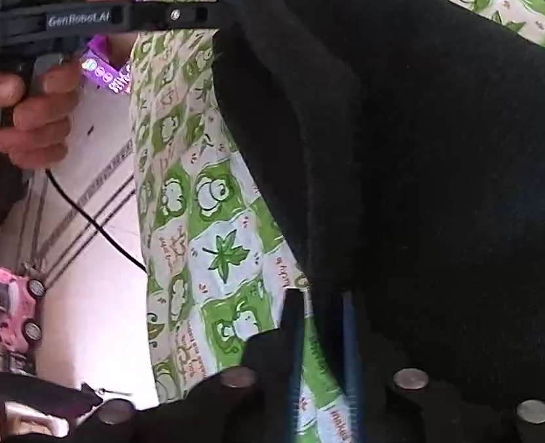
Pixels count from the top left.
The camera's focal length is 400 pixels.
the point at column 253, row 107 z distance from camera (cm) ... 22
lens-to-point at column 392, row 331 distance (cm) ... 13
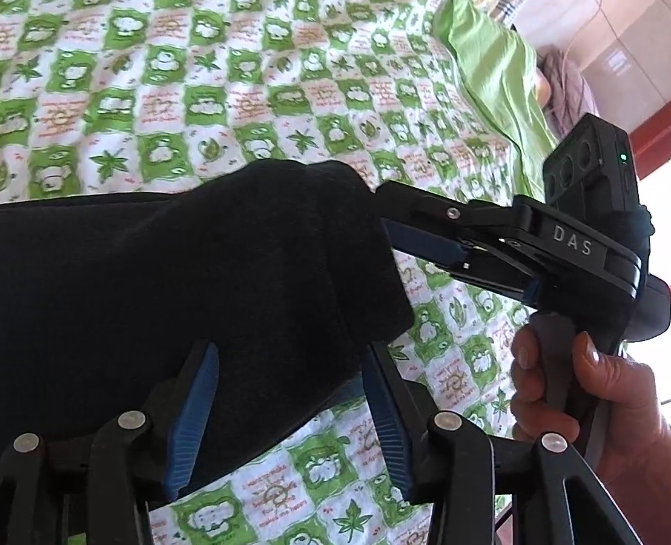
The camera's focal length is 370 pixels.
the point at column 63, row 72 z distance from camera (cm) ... 20
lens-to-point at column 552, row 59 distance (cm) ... 120
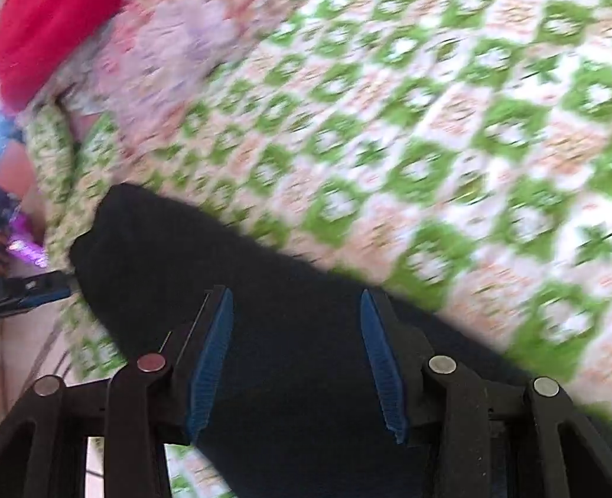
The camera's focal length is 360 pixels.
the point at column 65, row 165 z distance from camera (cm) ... 50
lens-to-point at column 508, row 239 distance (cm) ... 17
